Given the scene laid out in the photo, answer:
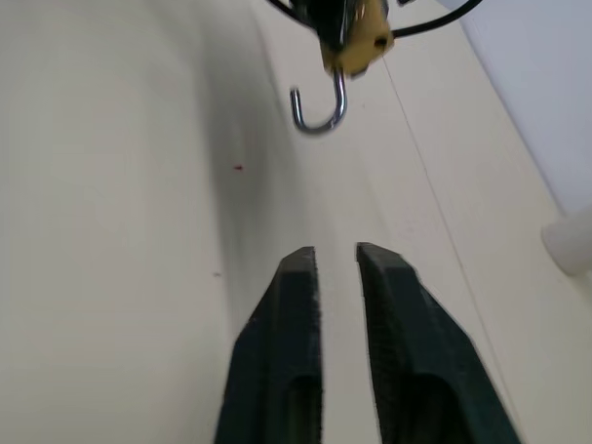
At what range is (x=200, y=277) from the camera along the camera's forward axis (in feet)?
0.632

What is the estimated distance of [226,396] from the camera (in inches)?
2.37

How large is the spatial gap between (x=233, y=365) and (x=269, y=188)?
192mm

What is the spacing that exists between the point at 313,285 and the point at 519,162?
0.622 metres

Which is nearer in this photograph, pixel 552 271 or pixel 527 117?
pixel 552 271

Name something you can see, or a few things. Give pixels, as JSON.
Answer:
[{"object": "silvery shackle", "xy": [319, 109]}]

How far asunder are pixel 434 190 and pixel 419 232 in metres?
0.073

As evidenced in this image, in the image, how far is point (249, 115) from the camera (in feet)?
0.896

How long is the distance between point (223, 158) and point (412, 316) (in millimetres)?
193

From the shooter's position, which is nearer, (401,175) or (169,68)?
(169,68)

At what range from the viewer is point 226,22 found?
309 millimetres

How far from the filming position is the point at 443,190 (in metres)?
0.392

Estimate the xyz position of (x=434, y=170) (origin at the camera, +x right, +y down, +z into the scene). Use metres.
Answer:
(0.145, -0.054, 0.401)

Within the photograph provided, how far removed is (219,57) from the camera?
28.6 cm

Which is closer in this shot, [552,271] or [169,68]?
[169,68]

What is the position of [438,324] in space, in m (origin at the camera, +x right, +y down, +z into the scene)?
(0.025, 0.018, 0.066)

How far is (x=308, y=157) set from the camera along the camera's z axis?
0.289 metres

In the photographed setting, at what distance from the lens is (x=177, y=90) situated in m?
0.245
